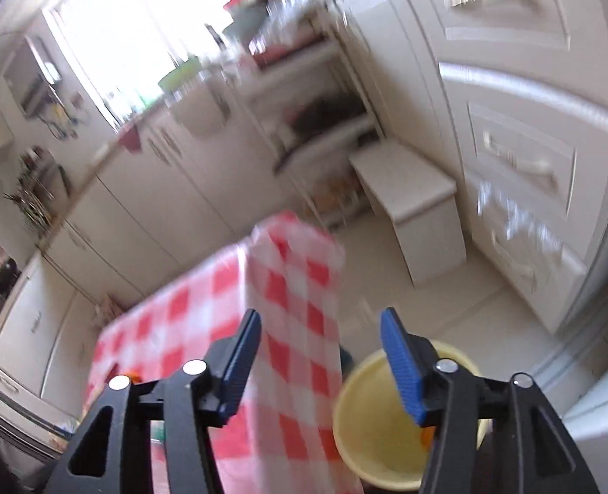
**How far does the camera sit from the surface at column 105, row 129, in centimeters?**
125.2 cm.

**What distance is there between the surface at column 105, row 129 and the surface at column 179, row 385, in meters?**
1.896 m.

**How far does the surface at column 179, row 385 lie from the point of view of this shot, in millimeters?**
70 mm.

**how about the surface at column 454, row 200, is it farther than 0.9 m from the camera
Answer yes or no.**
No.

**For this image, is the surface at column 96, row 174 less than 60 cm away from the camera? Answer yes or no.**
No.

